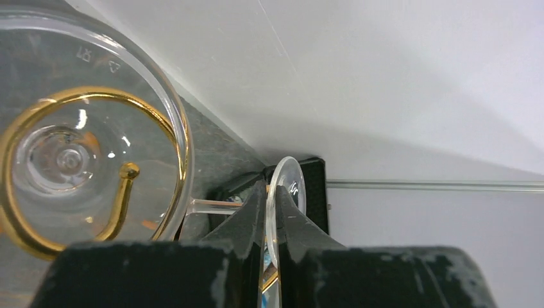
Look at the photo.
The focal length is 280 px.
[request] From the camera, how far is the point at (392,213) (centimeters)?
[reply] Around 97.0 centimeters.
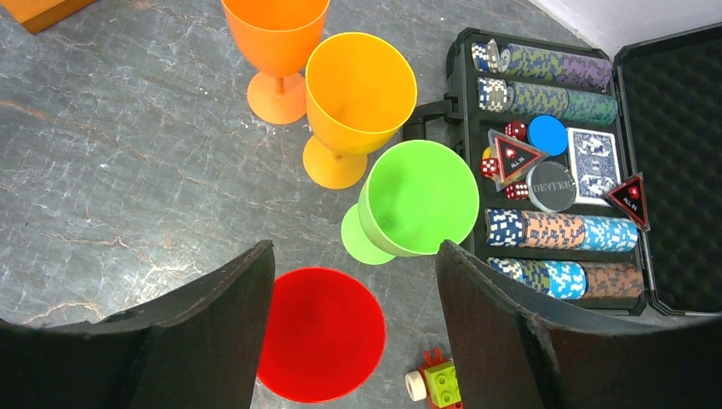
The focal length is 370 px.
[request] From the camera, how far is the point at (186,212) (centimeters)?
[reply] Around 38.5 centimeters.
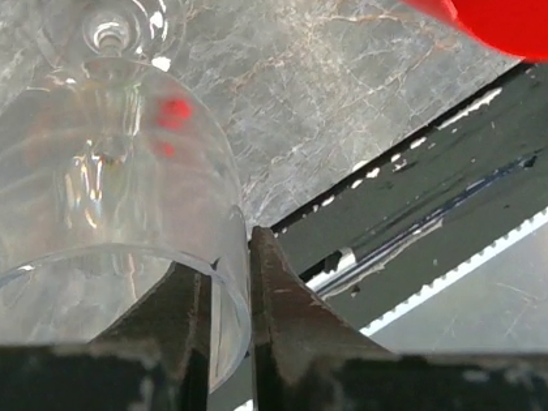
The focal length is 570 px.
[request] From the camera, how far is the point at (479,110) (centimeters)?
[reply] Around 35.5 centimeters.
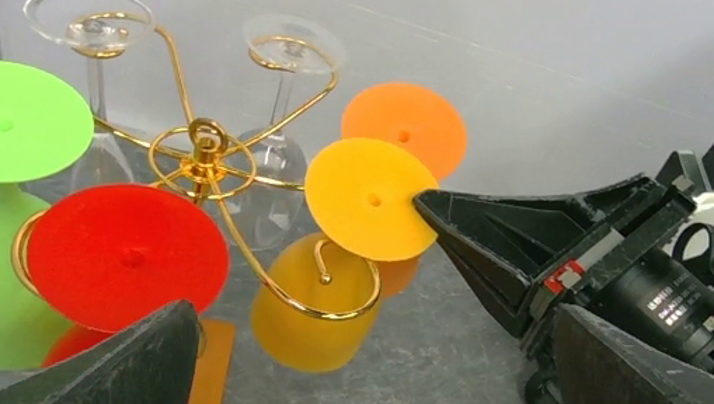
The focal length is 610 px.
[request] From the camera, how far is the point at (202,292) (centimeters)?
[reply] Around 24.2 centimeters.
